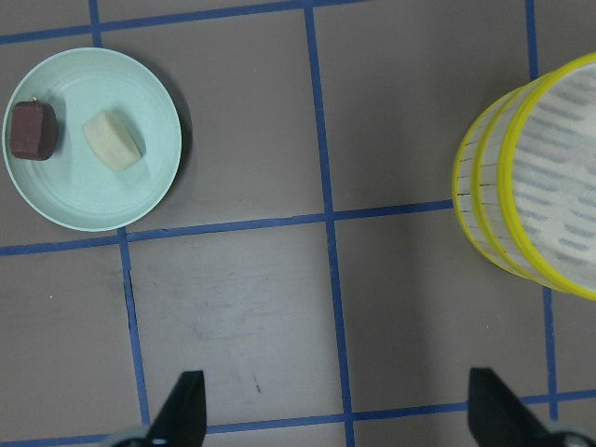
1. Distance of the dark reddish-brown bun located at (x=33, y=131) from the lens?
(a) 68.6 cm
(b) 45.2 cm
(b)
2. Distance of the pale green plate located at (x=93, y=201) from the lens?
(a) 49.5 cm
(b) 26.6 cm
(a)
3. Distance of the cream-white bun located at (x=112, y=142) from the lens?
(a) 24.1 cm
(b) 45.4 cm
(c) 12.8 cm
(d) 85.4 cm
(b)
4. Checking alignment with the pale green plate: does the arm go left or right?
(a) left
(b) right
(a)
